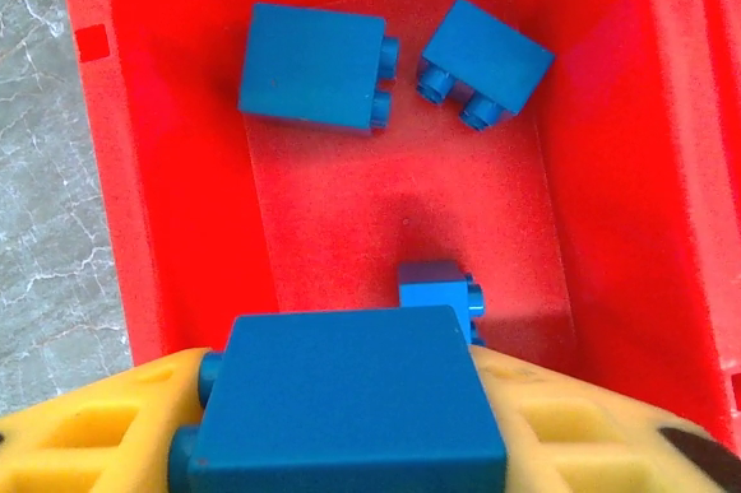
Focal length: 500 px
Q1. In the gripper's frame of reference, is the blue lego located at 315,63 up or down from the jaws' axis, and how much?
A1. 1.7 inches up

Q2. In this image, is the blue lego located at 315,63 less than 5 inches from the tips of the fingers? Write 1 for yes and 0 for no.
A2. 1

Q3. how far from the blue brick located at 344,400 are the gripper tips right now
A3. about 1 inch

